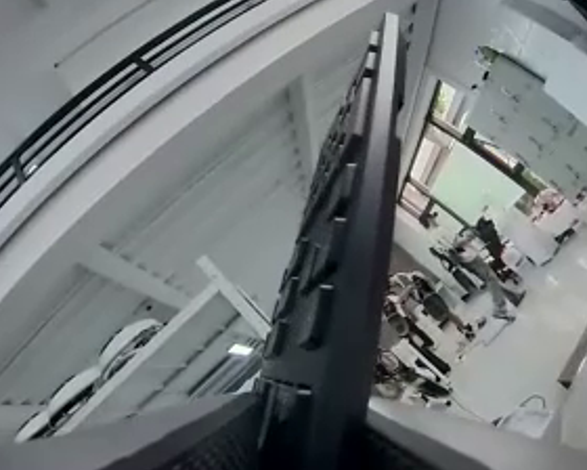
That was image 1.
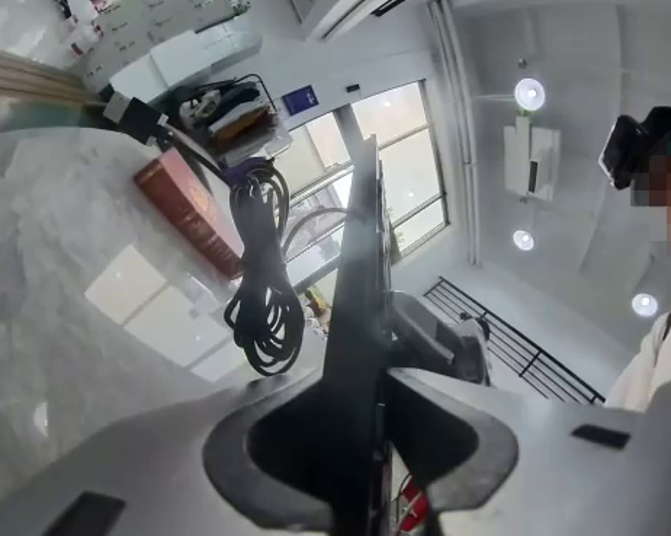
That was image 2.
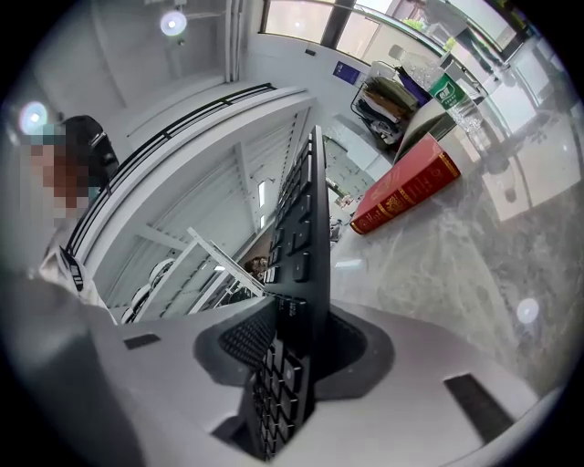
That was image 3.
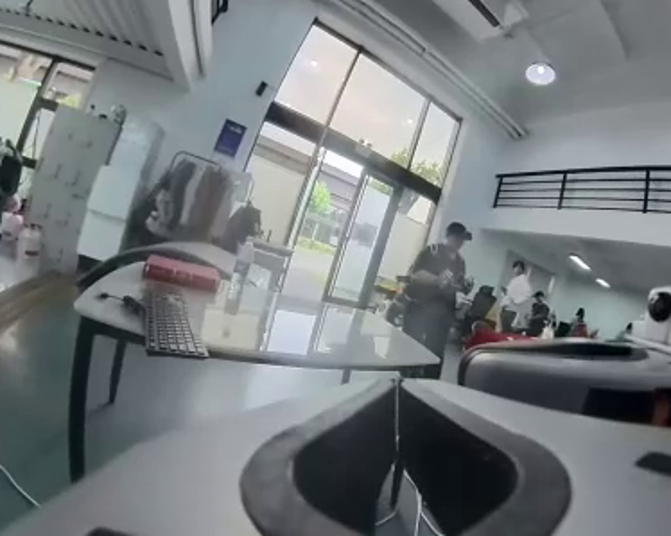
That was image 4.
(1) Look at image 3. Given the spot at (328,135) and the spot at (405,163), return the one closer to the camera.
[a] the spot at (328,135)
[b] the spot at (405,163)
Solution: [b] the spot at (405,163)
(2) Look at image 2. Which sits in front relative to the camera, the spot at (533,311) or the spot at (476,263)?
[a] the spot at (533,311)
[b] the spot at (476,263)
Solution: [a] the spot at (533,311)
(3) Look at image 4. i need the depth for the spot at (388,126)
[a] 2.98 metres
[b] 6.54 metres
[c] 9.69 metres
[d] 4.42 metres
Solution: [d] 4.42 metres
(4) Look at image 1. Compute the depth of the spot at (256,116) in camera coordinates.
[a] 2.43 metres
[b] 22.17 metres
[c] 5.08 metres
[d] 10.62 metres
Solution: [a] 2.43 metres
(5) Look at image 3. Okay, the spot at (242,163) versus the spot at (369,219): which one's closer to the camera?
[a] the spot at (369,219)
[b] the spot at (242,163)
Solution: [a] the spot at (369,219)
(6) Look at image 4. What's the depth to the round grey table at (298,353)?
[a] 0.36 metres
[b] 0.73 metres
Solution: [b] 0.73 metres
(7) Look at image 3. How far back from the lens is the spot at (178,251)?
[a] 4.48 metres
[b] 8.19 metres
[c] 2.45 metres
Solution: [c] 2.45 metres
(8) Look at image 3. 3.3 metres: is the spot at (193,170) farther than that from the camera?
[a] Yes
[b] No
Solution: [b] No
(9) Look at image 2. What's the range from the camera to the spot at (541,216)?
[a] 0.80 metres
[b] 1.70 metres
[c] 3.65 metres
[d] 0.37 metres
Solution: [c] 3.65 metres
